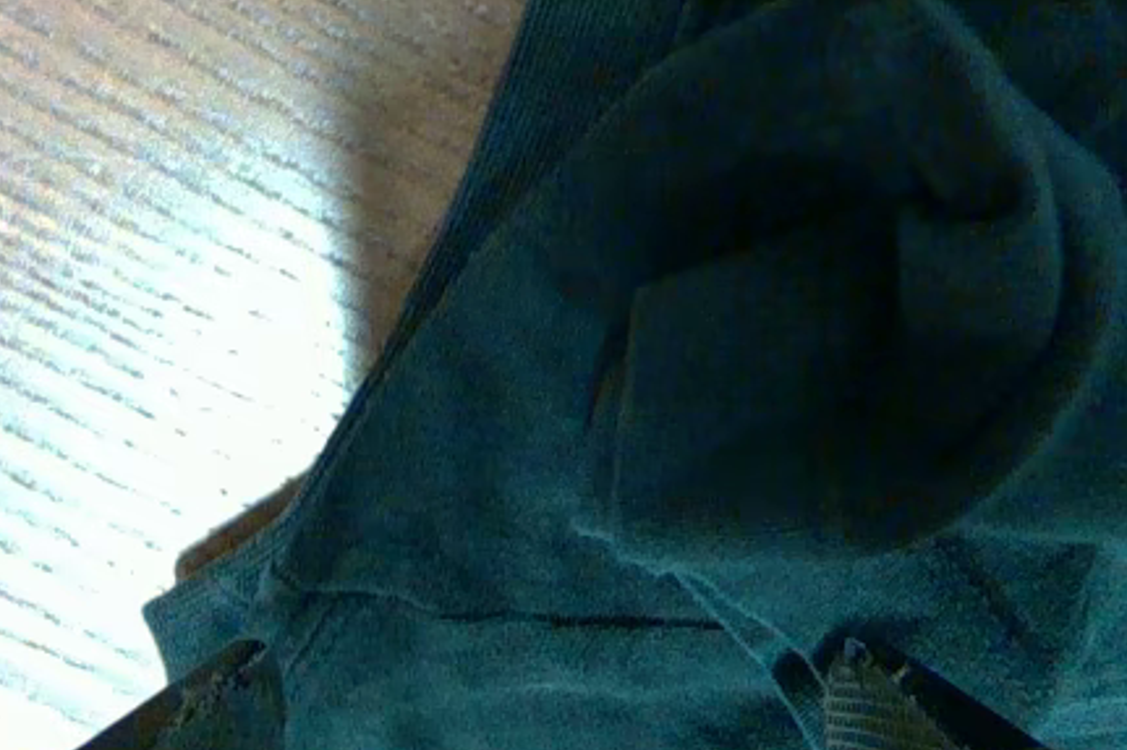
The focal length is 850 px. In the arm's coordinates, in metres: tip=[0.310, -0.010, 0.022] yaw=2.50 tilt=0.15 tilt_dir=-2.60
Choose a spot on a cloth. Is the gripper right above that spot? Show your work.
Cloth: pixel (885, 354)
Where the gripper would land: (539, 569)
Gap right in the picture ≈ 0.039 m
Gap up in the picture ≈ 0.037 m
Picture right, in the arm's axes = (cos(yaw), sin(yaw)) = (cos(2.50), sin(2.50)) = (-0.801, 0.598)
Picture up, in the arm's axes = (-sin(yaw), cos(yaw)) = (-0.598, -0.801)
Move = gap right * picture right + gap up * picture up = 0.039 * (-0.801, 0.598) + 0.037 * (-0.598, -0.801) = (-0.053, -0.006) m
Goal = tip + move = (0.310, -0.010) + (-0.053, -0.006) = (0.257, -0.016) m
Length of the move = sqrt((-0.053)^2 + (-0.006)^2) = 0.053 m
Lined up (within 0.02 m)? 0.053 >= 0.02, so no
